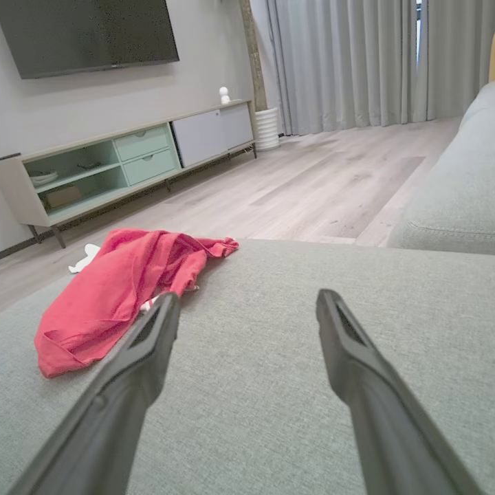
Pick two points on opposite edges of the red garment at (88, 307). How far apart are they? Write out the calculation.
True size ~ 17.9 cm
Edge pixels: (36, 348), (184, 234)
Apparent size = sqrt((184 - 36)**2 + (348 - 234)**2) = 187 px
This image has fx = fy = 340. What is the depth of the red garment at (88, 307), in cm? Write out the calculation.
Depth = focal length * true size / apparent size = 340 * 17.9 / 187 = 32.5 cm
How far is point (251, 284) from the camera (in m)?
0.365
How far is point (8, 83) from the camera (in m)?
1.786
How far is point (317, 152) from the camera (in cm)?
273.0
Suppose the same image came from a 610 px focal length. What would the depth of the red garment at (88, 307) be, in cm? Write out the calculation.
Depth = focal length * true size / apparent size = 610 * 17.9 / 187 = 58.4 cm
